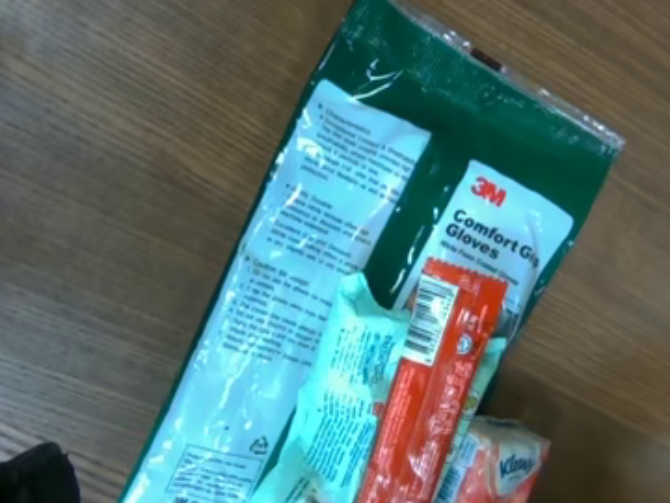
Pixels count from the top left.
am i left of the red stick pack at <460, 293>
yes

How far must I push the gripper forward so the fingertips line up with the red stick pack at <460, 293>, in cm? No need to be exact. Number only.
13

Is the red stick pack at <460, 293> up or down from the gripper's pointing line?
down

